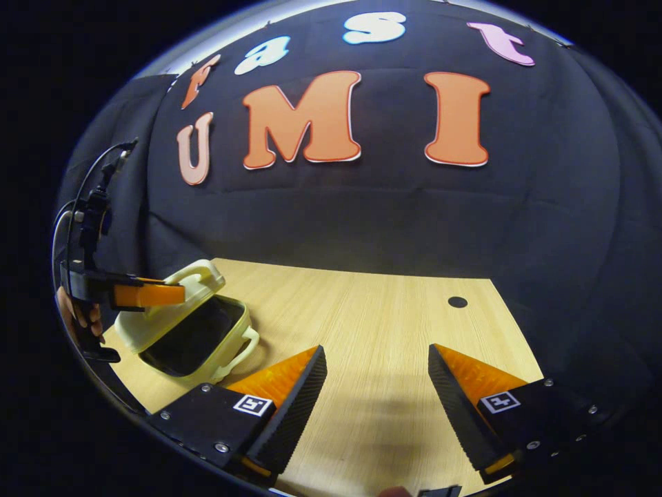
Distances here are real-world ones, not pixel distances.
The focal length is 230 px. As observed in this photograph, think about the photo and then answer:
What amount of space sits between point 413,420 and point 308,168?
0.662m

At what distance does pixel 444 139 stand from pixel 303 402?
0.574 metres

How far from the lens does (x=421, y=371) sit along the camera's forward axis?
0.318 meters

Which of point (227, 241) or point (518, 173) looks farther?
point (227, 241)

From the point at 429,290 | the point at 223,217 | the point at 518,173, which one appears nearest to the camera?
the point at 518,173

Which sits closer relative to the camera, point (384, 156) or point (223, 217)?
point (384, 156)

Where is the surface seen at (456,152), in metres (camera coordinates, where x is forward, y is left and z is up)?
(0.417, -0.282, 0.267)

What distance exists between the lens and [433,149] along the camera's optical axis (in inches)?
17.12

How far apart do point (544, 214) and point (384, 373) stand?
2.000 ft

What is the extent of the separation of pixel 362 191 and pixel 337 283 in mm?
311

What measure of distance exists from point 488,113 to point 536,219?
0.353 m

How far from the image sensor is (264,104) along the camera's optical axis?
0.507 m

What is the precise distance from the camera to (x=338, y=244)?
0.660 m

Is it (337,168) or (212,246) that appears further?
(212,246)

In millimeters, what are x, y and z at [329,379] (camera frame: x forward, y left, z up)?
(329, 14, -262)

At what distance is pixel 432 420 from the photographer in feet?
0.691

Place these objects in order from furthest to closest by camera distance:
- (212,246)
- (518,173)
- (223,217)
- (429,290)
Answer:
1. (212,246)
2. (223,217)
3. (429,290)
4. (518,173)

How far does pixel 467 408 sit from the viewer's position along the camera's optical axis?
5.5 centimetres

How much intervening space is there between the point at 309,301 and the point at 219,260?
55.3 cm

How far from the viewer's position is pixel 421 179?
19.04 inches

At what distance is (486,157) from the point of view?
39.3 centimetres

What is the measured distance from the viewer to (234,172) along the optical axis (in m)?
0.642

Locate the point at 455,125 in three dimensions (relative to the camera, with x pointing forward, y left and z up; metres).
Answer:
(0.386, -0.273, 0.337)
